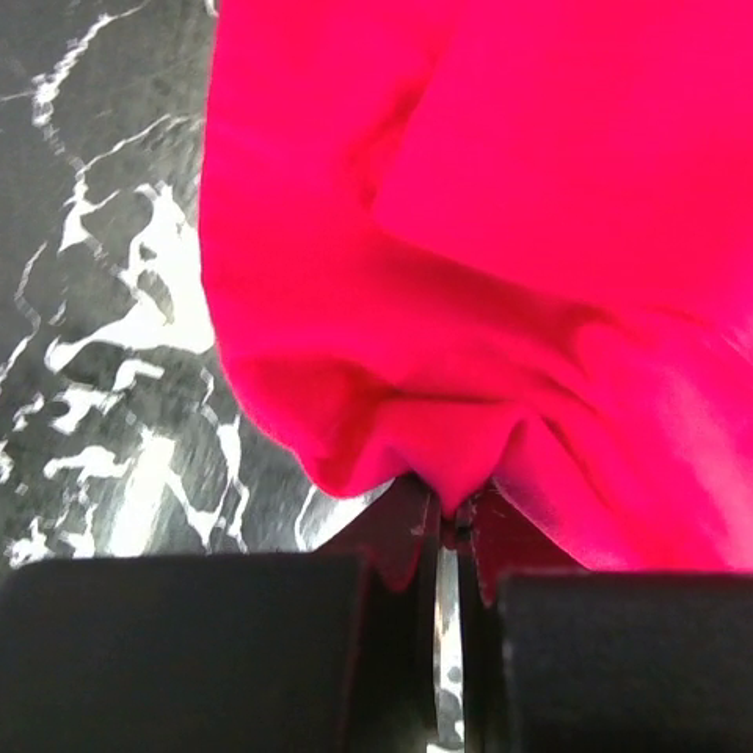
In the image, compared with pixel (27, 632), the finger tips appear higher.
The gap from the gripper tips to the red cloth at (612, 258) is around 6.0 centimeters.
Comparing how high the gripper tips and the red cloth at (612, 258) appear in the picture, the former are lower.
